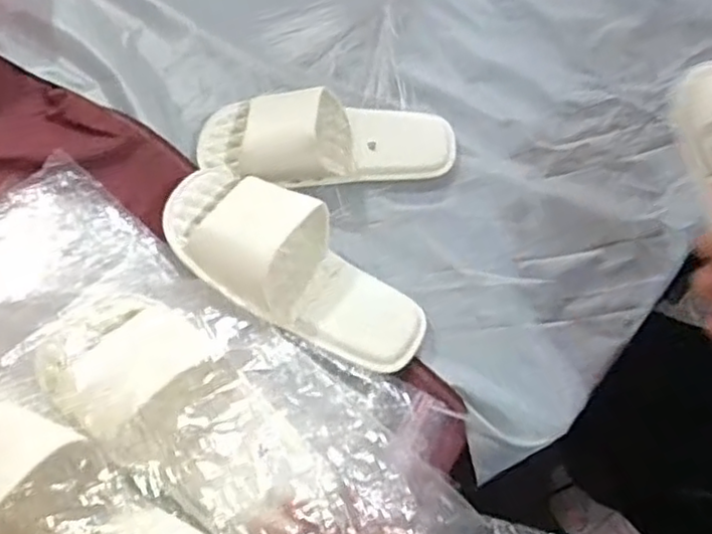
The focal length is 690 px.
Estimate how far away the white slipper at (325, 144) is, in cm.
63.0
